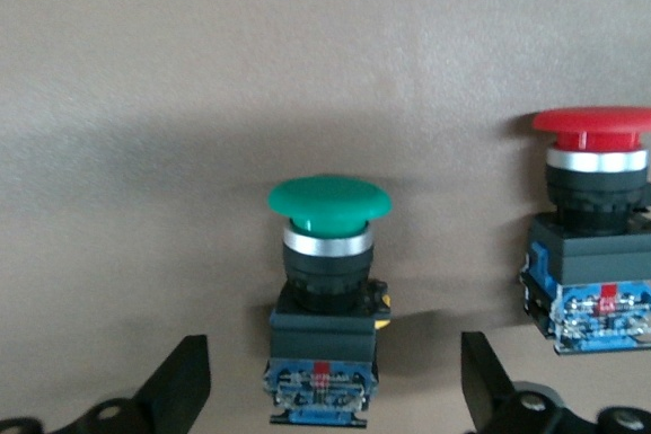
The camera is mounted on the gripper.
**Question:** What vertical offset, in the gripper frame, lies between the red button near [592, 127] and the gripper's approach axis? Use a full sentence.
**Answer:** The vertical component of the red button near [592, 127]'s offset from the gripper axis, in the wrist image, is 3.1 inches up.

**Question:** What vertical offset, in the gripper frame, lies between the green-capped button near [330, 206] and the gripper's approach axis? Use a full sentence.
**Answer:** The vertical component of the green-capped button near [330, 206]'s offset from the gripper axis, in the wrist image, is 2.2 inches up.

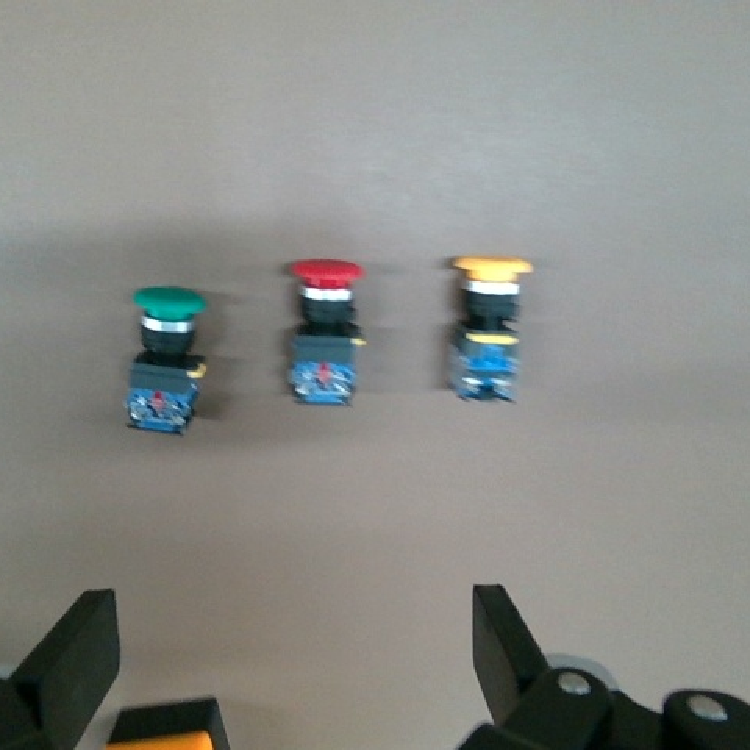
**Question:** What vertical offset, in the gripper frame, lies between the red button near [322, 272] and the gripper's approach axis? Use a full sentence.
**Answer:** The vertical component of the red button near [322, 272]'s offset from the gripper axis, in the wrist image, is 3.8 inches up.

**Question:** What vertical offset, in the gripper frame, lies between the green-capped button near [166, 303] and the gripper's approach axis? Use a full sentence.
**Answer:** The vertical component of the green-capped button near [166, 303]'s offset from the gripper axis, in the wrist image, is 3.1 inches up.

